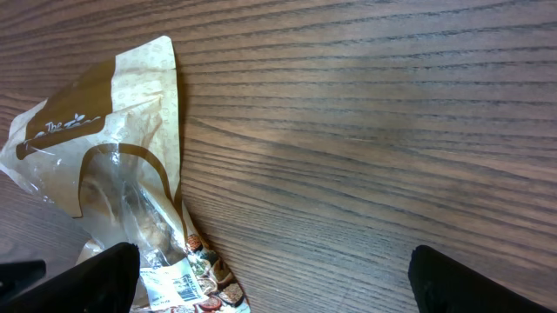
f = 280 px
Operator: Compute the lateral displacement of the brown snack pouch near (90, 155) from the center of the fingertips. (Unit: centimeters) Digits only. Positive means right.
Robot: -11.8
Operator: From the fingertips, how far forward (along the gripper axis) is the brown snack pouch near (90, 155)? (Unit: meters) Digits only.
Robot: 0.088
